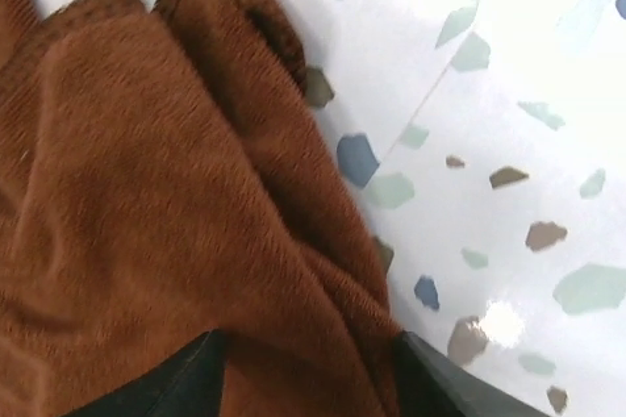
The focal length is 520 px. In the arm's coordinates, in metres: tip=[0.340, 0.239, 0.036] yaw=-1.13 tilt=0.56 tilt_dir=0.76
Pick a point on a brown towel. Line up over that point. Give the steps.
Brown towel: at (137, 194)
Going straight down, the gripper lands at: (308, 343)
Error right in the picture ~ -0.042 m
Error up in the picture ~ 0.044 m
Picture right, in the arm's axes = (cos(yaw), sin(yaw)) = (cos(-1.13), sin(-1.13)) = (0.427, -0.904)
Picture up, in the arm's axes = (-sin(yaw), cos(yaw)) = (0.904, 0.427)
Move = error right * picture right + error up * picture up = -0.042 * (0.427, -0.904) + 0.044 * (0.904, 0.427) = (0.022, 0.057) m
Target = tip + move = (0.340, 0.239) + (0.022, 0.057) = (0.362, 0.296) m
Distance to move = sqrt(0.022**2 + 0.057**2) = 0.061 m
Already lined up (within 0.02 m)? 0.061 >= 0.02, so no
